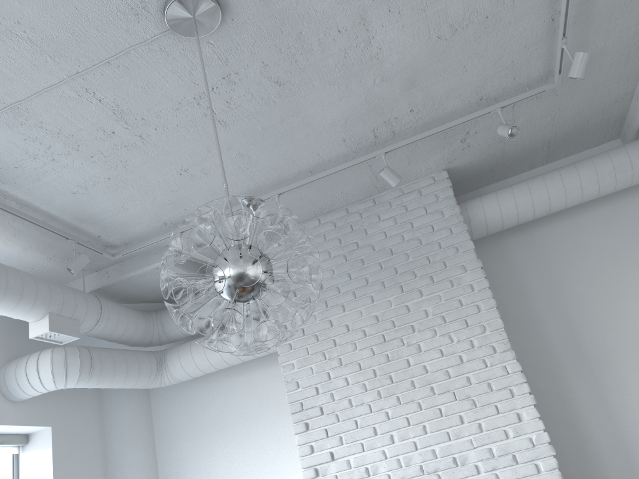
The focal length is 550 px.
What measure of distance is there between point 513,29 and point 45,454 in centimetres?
443

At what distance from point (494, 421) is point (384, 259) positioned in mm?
1371

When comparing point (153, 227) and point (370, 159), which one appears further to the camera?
point (153, 227)

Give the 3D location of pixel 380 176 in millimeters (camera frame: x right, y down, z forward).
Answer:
(459, -474, 4178)

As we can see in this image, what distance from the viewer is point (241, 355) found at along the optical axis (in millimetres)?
1867

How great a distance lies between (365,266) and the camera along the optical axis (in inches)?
168

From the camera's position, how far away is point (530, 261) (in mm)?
4444

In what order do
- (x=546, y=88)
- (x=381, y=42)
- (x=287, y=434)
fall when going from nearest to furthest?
(x=381, y=42)
(x=546, y=88)
(x=287, y=434)

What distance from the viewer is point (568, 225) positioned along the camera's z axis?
175 inches

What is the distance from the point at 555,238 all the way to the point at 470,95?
1.60 m

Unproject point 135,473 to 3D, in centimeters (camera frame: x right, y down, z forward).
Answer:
(-157, 201, 474)

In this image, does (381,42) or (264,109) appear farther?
(264,109)

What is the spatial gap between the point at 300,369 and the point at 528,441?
1.63 meters

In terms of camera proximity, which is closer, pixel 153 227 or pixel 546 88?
pixel 546 88

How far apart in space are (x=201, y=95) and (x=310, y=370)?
7.16ft

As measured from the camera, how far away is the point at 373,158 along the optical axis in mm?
3758

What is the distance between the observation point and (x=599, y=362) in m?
4.05

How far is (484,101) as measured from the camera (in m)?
3.60

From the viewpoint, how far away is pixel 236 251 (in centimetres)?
186

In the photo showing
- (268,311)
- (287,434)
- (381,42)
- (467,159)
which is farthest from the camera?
(287,434)

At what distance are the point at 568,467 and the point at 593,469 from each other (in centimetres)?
16

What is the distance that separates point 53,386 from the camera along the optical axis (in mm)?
3998

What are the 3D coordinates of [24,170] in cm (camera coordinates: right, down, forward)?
(-168, -39, 314)
